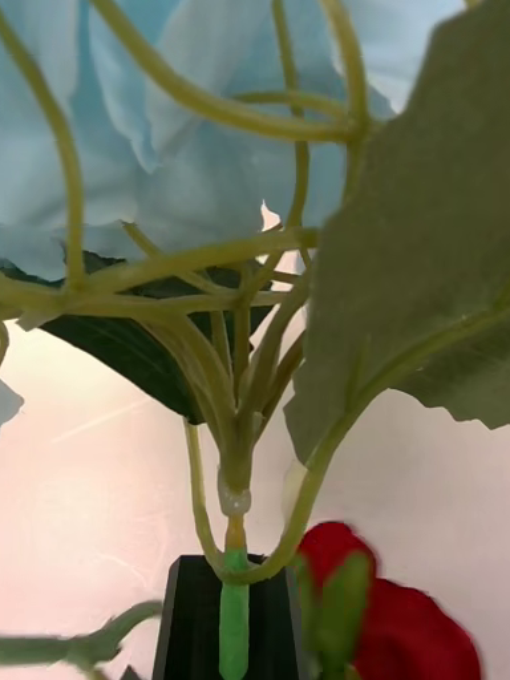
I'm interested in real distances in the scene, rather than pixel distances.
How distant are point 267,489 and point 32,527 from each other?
0.420ft

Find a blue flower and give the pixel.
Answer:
[158, 84]

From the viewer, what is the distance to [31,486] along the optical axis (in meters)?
0.280

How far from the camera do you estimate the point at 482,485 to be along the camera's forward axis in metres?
0.291

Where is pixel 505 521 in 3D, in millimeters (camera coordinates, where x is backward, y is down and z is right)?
(-291, 98, 135)

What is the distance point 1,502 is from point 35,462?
0.028 m

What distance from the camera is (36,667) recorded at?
0.278m

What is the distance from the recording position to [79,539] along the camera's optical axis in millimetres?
281

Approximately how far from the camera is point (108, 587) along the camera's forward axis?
11.07 inches

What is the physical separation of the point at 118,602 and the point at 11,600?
5.7 centimetres

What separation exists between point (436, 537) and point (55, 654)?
0.697 feet

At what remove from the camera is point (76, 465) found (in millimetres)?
282

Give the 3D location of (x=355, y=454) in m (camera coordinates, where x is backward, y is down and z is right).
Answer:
(-0.288, 0.062, 0.054)

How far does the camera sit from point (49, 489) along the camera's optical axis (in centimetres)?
28.1

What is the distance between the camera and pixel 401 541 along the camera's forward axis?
288mm
